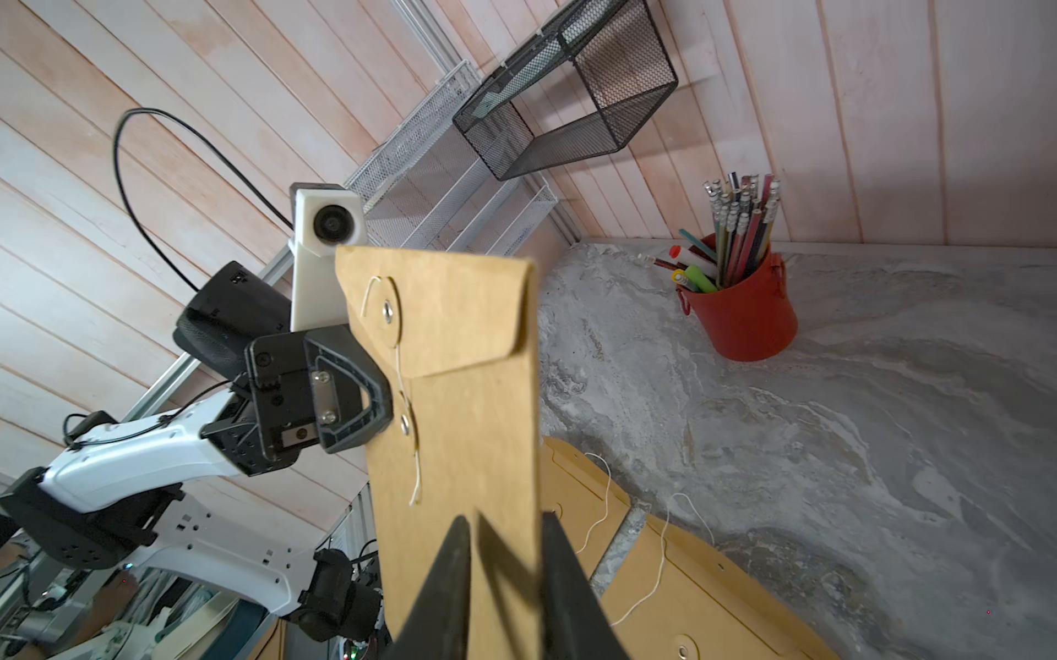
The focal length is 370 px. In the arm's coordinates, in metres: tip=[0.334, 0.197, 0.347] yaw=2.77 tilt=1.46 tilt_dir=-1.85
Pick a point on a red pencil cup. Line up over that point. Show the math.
Red pencil cup: pixel (746, 314)
Where the gripper would land: (509, 535)
Error right in the picture: about 0.122 m
Error up in the picture: about 0.282 m
Picture right, in the arm's axes = (cos(yaw), sin(yaw)) = (cos(2.77), sin(2.77)) = (-0.932, 0.363)
Picture up, in the arm's axes = (-sin(yaw), cos(yaw)) = (-0.363, -0.932)
Move = error right * picture right + error up * picture up = 0.122 * (-0.932, 0.363) + 0.282 * (-0.363, -0.932) = (-0.216, -0.219) m
Target = tip + move = (0.334, 0.197) + (-0.216, -0.219) = (0.118, -0.022) m
Distance to move = sqrt((-0.216)^2 + (-0.219)^2) = 0.308 m
Lined up to begin with (within 0.02 m)? 0.308 >= 0.02, so no
